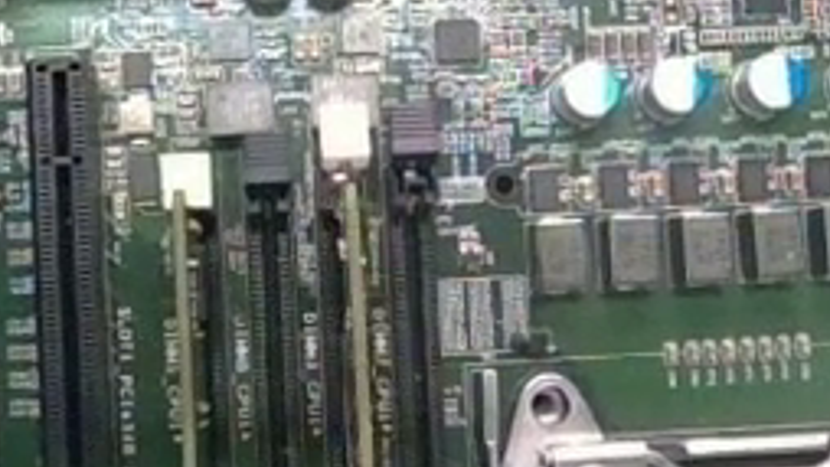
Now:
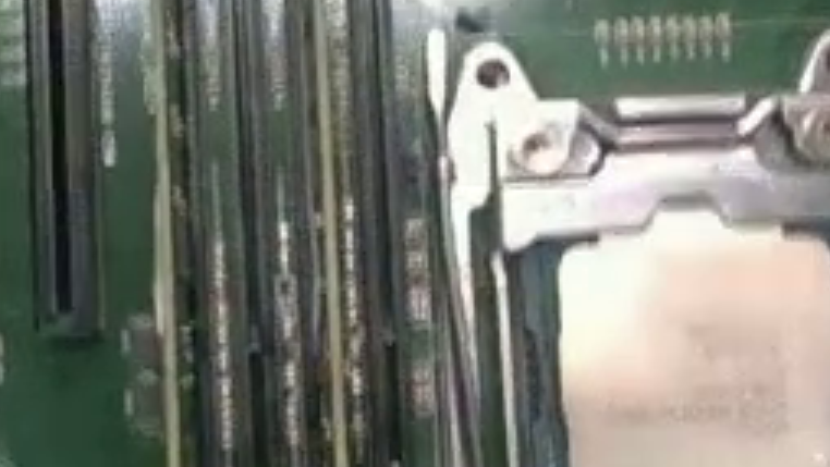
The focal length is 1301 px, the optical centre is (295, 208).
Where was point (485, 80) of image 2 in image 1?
[542, 410]
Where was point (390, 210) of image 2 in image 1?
out of view
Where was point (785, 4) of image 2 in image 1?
out of view
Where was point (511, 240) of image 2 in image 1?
out of view
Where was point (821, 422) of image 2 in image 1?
out of view
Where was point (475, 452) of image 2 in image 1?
out of view
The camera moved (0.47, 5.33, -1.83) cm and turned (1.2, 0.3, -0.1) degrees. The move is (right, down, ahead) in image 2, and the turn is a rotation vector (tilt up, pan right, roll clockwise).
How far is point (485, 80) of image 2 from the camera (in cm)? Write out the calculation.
In image 1: (542, 410)
Lens distortion: small
Without the rotation = (542, 410) rotated by (-1.2, -0.3, 0.1) degrees = (535, 438)
Disparity in y = 438 - 80 = 358 px
Pixels from centre = 438 - 208 = 230 px
Depth = (focal length * move down - pixels from centre * move ahead) / disparity = (1301 * 5.33 - 230 * (-1.83)) / 358 = (6934.33 - (-420.9)) / 358 = 7355.23 / 358 = 20.5 cm
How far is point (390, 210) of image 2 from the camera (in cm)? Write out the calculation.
In image 1: out of view, so can't triangulate
Depth ≈ 20.2 cm
